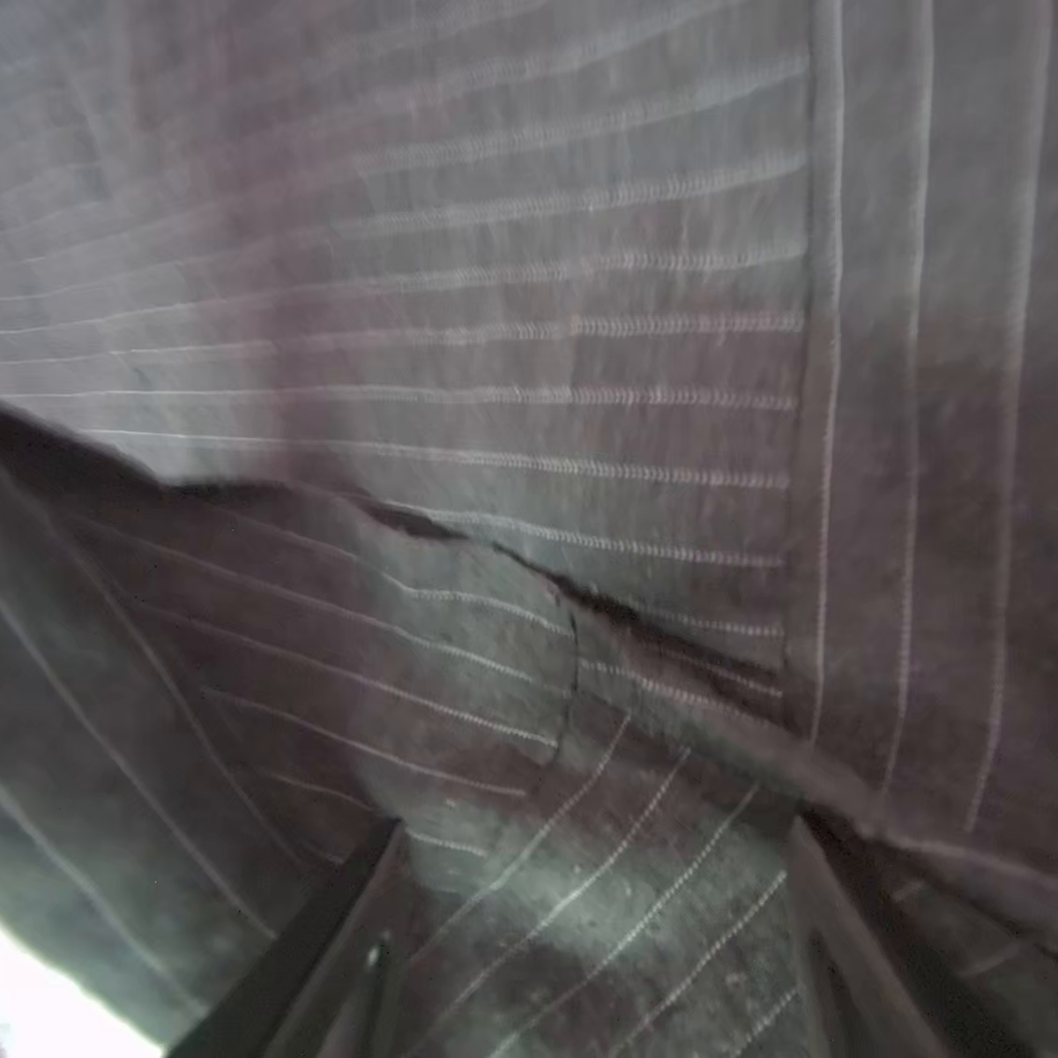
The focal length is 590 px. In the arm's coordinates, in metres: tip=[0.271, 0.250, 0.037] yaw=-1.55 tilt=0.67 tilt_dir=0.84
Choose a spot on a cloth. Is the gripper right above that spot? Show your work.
Cloth: at (764, 406)
Spot straight below the gripper: (647, 797)
Error right in the image ≈ 0.022 m
Error up in the image ≈ 0.067 m
Image right, in the arm's axes = (cos(yaw), sin(yaw)) = (cos(-1.55), sin(-1.55)) = (0.021, -1.000)
Image up, in the arm's axes = (-sin(yaw), cos(yaw)) = (1.000, 0.021)
Move = error right × image right + error up × image up = 0.022 × (0.021, -1.000) + 0.067 × (1.000, 0.021) = (0.067, -0.021) m
Goal = tip + move = (0.271, 0.250) + (0.067, -0.021) = (0.338, 0.229) m
Length of the move = √(0.067² + (-0.021)²) = 0.070 m
Lined up (within 0.02 m)? 0.070 ≥ 0.02, so no
